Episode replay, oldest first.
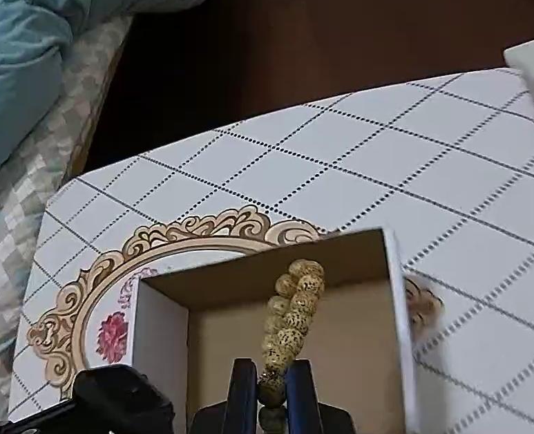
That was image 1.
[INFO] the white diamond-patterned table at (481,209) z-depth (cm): 29
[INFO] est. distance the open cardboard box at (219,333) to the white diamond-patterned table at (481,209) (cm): 22
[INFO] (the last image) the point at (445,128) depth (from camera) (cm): 34
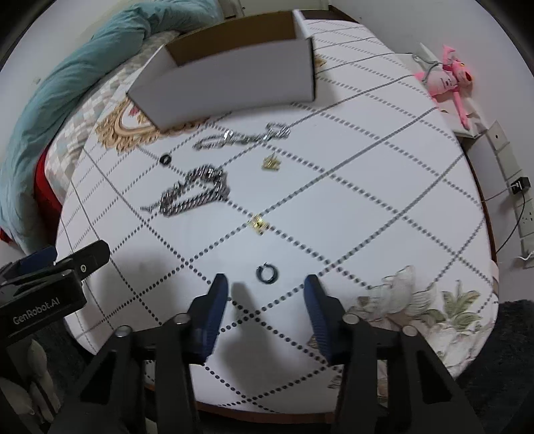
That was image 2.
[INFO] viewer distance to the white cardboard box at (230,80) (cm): 14
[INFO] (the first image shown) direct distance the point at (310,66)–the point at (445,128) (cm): 84
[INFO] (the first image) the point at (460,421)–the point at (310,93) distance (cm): 94
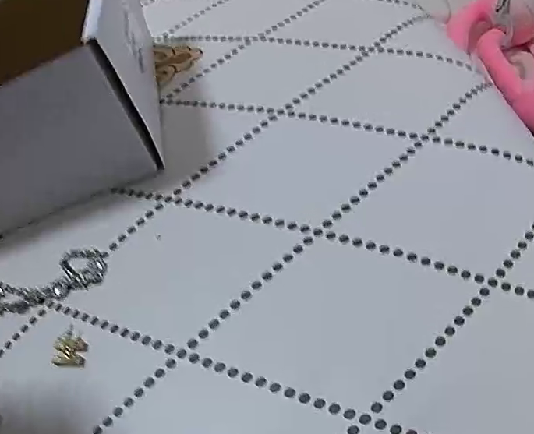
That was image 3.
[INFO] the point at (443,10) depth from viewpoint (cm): 68
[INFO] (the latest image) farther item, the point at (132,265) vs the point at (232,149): point at (232,149)
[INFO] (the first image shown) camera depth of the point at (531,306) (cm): 24
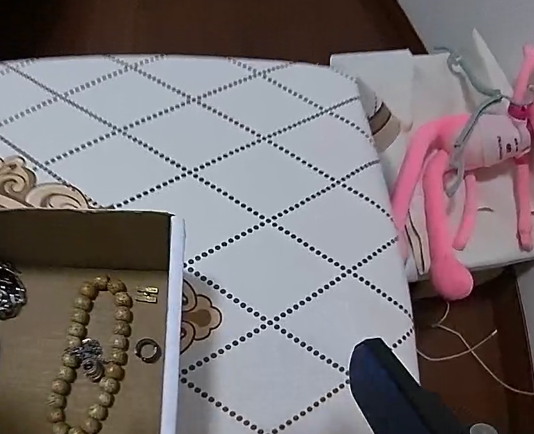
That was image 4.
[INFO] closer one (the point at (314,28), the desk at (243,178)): desk at (243,178)
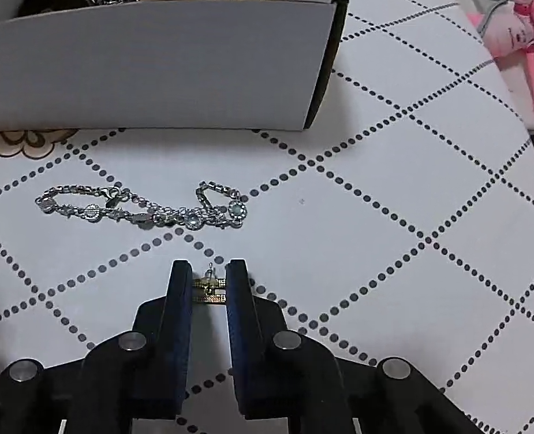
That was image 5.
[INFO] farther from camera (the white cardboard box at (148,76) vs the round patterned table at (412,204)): round patterned table
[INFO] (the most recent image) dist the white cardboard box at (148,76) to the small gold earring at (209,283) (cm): 8
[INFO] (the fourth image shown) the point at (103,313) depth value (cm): 23
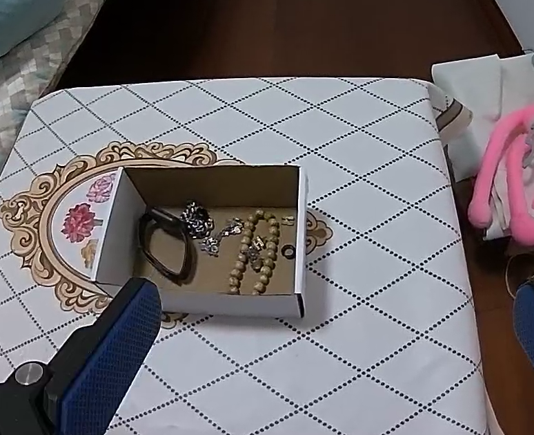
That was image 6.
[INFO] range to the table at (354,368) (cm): 35
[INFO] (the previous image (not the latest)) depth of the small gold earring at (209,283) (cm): 13
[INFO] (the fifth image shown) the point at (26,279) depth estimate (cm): 12
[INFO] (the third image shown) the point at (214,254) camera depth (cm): 17
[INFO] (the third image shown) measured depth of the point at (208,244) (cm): 17
